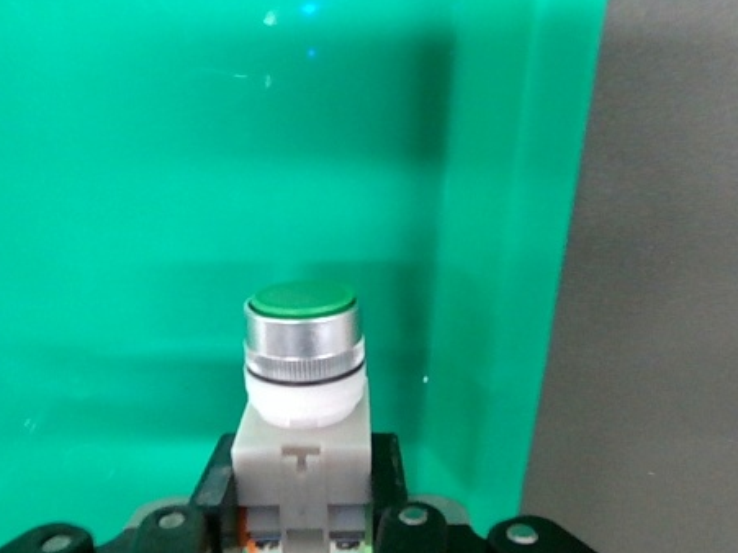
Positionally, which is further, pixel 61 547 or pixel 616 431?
pixel 616 431

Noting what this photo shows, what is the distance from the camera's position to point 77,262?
0.177 m

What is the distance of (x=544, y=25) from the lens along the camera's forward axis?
5.09 inches

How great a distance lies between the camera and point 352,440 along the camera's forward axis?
0.455 ft

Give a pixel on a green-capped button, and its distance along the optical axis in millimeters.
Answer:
(300, 352), 137 millimeters

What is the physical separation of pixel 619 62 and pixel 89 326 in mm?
164

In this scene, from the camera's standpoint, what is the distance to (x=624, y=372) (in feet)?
0.661

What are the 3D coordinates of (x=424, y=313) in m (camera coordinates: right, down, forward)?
(0.016, 0.011, 0.187)

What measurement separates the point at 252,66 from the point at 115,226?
59 millimetres

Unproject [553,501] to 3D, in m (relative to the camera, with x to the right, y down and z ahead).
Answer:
(0.064, 0.079, 0.225)

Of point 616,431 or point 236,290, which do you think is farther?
point 616,431

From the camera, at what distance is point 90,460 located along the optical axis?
0.208m

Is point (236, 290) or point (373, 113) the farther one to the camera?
point (236, 290)

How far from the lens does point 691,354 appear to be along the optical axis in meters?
0.199

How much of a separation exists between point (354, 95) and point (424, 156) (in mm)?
24

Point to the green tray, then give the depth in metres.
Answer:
[69,105], 0.158 metres

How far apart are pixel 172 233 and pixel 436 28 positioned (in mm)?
88

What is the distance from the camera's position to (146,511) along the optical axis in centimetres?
13.7

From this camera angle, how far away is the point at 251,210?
0.565 feet
